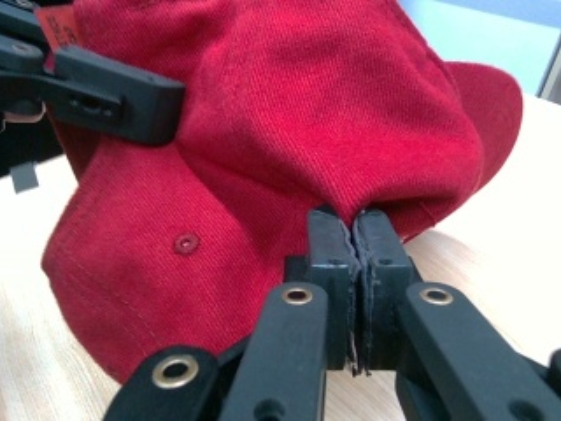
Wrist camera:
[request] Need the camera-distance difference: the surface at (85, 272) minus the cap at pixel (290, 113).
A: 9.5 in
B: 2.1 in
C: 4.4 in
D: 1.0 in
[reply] D: 1.0 in
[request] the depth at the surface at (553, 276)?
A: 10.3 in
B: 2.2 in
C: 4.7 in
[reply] A: 10.3 in
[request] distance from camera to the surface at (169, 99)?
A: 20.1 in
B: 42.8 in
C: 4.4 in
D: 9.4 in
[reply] C: 4.4 in
